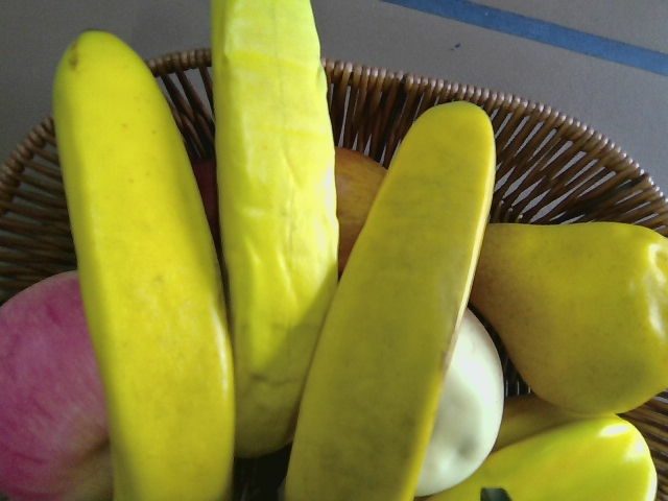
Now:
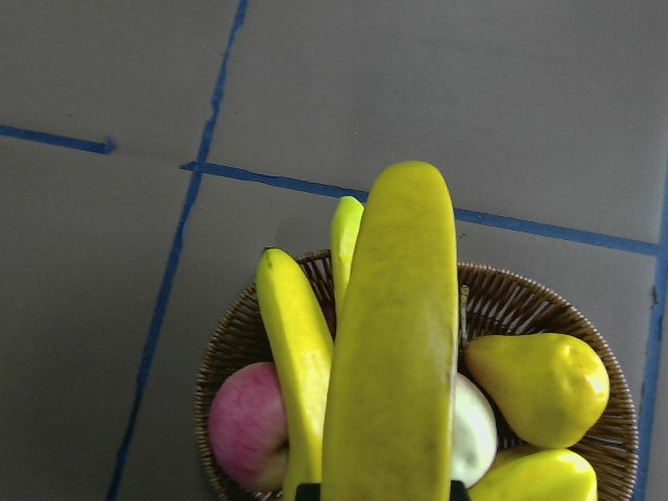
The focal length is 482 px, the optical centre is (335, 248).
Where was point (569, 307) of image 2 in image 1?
[644, 178]
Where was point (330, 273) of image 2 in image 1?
[212, 97]
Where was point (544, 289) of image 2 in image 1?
[606, 145]
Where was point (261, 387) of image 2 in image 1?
[61, 332]
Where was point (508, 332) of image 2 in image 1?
[521, 217]
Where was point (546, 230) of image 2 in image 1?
[594, 45]
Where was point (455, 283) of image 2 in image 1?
moved
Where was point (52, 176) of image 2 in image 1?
out of view
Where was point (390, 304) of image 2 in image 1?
moved
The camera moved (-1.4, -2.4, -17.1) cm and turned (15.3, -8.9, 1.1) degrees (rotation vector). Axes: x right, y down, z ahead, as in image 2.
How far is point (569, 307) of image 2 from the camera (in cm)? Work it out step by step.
Same point in image 1: (644, 178)
Lens distortion: small
Without the rotation = (644, 178) rotated by (-15.3, 8.9, -1.1) degrees = (760, 300)
Parallax in x = 760 − 569 = 191 px
Pixels from centre = 760 − 335 = 425 px
Depth = (focal length × move right − pixels from centre × move ahead) ÷ parallax = (482 × (-1.4) − 425 × (-17.1)) ÷ 191 = (-674.8 − (-7267.5)) ÷ 191 = 6592.7 ÷ 191 = 34.5 cm
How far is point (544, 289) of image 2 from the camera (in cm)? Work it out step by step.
Same point in image 1: (606, 145)
Lens distortion: small
Without the rotation = (606, 145) rotated by (-15.3, 8.9, -1.1) degrees = (706, 265)
Parallax in x = 706 − 544 = 162 px
Pixels from centre = 706 − 335 = 371 px
Depth = (focal length × move right − pixels from centre × move ahead) ÷ parallax = (482 × (-1.4) − 371 × (-17.1)) ÷ 162 = (-674.8 − (-6344.1)) ÷ 162 = 5669.3 ÷ 162 = 35.0 cm
